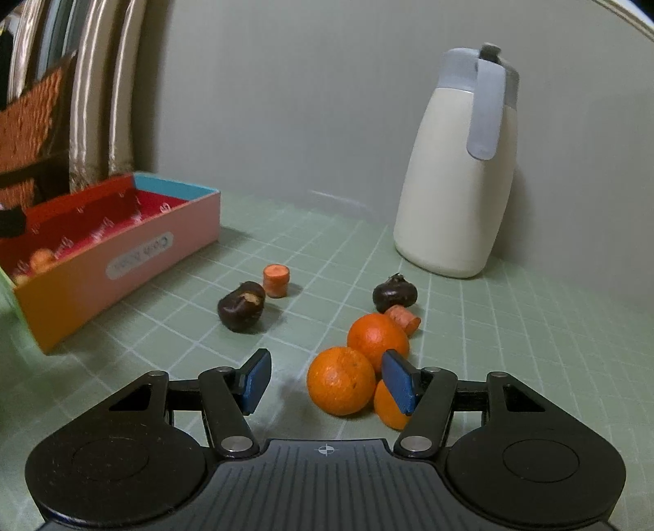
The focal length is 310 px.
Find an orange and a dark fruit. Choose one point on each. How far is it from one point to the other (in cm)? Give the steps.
Orange: pixel (341, 382), depth ≈ 15.0 cm
Dark fruit: pixel (396, 290), depth ≈ 24.2 cm
Offset in the image plane ≈ 6.7 cm
Depth offset = 24.2 − 15.0 = 9.2 cm
Total distance = √(offset in the image plane² + depth offset²) = √(6.7² + 9.2²) = 11.4 cm
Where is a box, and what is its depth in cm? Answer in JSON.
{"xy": [137, 227], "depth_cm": 21.0}
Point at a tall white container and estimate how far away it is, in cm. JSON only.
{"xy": [462, 164], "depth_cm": 26.9}
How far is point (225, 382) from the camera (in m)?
0.087
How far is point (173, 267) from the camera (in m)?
0.274
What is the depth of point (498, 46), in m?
0.295
